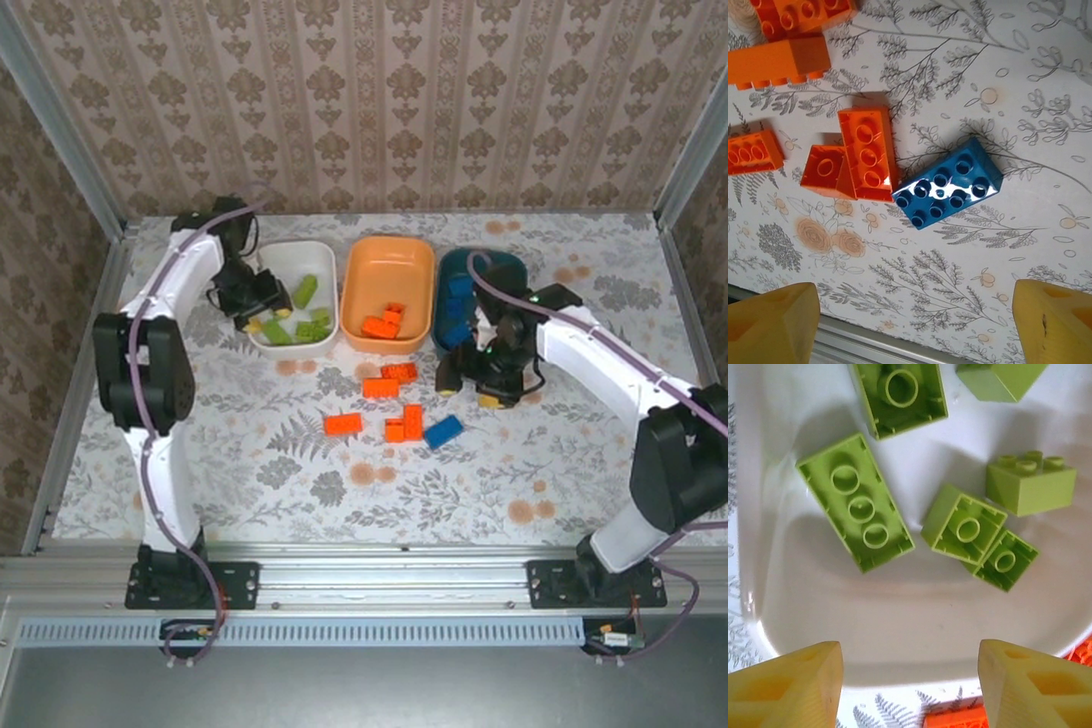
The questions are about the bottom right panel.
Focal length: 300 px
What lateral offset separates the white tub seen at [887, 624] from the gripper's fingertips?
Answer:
left 1.1 centimetres
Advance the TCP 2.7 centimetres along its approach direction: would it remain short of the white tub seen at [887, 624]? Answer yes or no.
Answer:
yes
